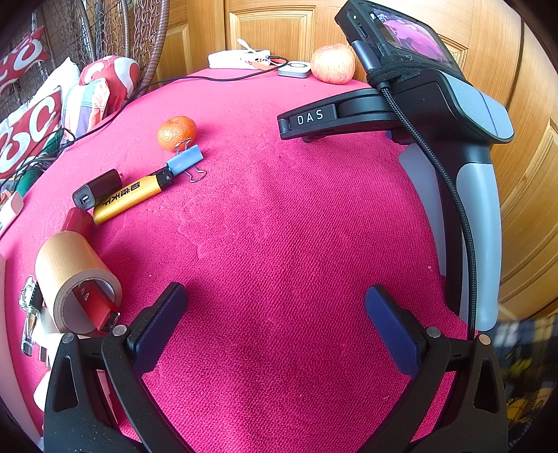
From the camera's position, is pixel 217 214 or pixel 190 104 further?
pixel 190 104

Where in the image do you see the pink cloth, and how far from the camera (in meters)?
(279, 244), 0.131 meters

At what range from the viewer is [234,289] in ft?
0.374

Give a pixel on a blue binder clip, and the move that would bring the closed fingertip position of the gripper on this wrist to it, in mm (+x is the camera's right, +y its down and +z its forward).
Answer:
(185, 160), offset (-77, -92, 36)

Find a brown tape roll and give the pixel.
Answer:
(75, 275)

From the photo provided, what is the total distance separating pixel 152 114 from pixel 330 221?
0.310 meters

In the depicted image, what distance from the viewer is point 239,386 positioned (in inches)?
3.28

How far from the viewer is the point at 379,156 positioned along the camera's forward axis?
187mm

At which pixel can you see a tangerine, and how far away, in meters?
(176,133), 0.173 meters

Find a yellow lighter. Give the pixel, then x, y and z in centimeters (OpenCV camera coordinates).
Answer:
(129, 199), at (-11.6, -2.3, 14.1)

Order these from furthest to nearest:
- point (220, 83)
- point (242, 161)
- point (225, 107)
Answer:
point (220, 83), point (225, 107), point (242, 161)

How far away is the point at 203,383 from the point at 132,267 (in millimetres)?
87

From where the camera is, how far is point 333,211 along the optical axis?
0.479 feet

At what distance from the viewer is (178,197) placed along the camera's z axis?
0.154 m

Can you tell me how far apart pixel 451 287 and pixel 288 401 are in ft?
0.368

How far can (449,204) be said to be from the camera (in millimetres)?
86

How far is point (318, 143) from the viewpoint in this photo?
0.643 ft

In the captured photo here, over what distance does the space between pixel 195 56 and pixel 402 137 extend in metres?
0.652

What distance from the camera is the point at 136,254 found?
0.124 metres

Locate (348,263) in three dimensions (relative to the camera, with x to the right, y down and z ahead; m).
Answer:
(0.044, 0.021, 0.123)

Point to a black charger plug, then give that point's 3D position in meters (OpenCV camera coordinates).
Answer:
(98, 188), at (-0.142, -0.031, 0.126)

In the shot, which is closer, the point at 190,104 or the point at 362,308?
the point at 362,308

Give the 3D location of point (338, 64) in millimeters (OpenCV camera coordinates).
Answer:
(105, -275, 274)
